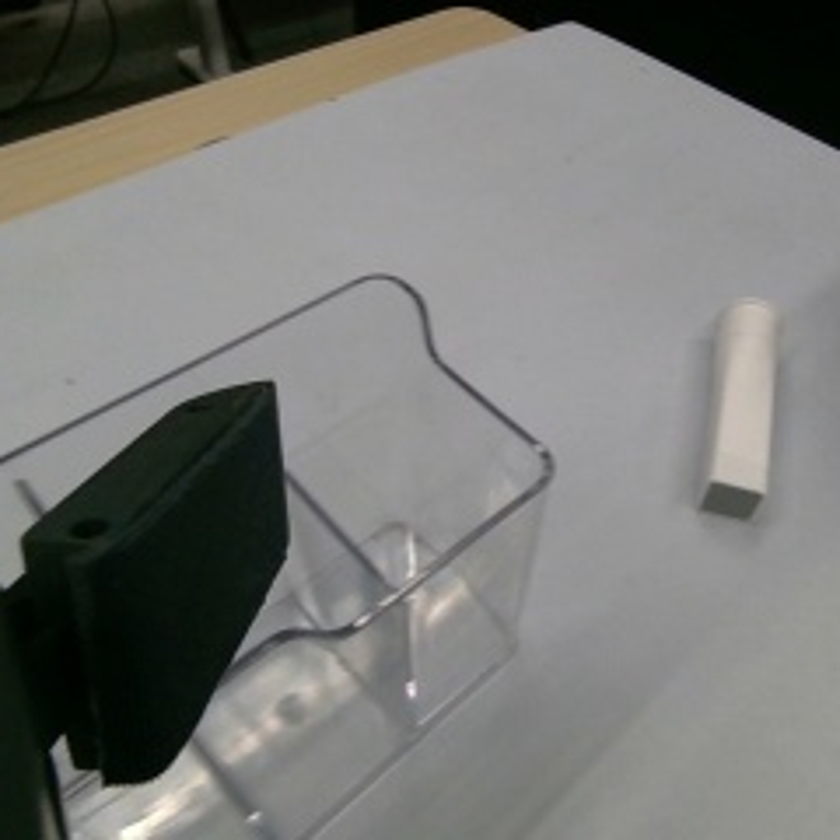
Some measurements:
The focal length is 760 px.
Prompt: Toward the box @ (365, 579): must the tube shift left or right in the frame?
Response: Left.

Prompt: Against the tube, is the box @ (365, 579) farther from or nearer to the camera? Reply farther or closer.
Response: Closer.

Prompt: Which way in the image, up or down, should the robot move the box @ (365, 579) to put it at the tube?
Response: Up.

Prompt: Is the tube more than 34 millimetres wide from edge to edge? Return a boolean.
Response: False

